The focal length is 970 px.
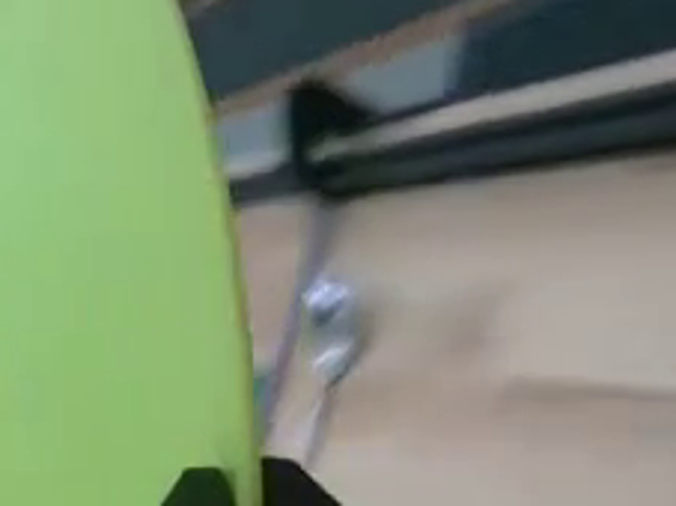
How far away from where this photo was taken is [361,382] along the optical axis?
499 mm

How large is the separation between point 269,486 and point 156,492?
1.40 inches

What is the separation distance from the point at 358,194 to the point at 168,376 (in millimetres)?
454

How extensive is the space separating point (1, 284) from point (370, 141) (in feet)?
1.394

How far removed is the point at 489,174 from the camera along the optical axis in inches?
19.43

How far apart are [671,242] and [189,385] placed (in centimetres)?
30.9

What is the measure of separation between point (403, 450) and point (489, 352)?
0.060 metres

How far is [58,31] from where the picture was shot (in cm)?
13.9

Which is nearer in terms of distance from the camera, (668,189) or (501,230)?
(668,189)

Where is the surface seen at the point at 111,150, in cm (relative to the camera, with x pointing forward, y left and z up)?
(13.0, 3.1, 1.4)

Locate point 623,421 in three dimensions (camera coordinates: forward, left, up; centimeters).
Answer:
(37.6, -10.0, -6.2)

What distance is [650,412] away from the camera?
1.214 ft

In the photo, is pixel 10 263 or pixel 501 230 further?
pixel 501 230

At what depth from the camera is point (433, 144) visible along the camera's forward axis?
1.704 feet

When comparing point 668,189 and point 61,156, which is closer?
point 61,156

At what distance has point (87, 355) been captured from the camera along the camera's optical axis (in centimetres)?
13.6

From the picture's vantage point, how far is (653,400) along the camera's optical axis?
0.371m

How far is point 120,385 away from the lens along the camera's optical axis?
130 millimetres

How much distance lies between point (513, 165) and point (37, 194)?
361 mm

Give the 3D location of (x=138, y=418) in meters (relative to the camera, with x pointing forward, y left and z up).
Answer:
(0.128, 0.027, -0.022)

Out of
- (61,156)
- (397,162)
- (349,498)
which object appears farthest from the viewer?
(397,162)

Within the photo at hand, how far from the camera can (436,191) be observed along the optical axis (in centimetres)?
52.1

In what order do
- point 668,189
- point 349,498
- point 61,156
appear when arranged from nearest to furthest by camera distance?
point 61,156, point 668,189, point 349,498
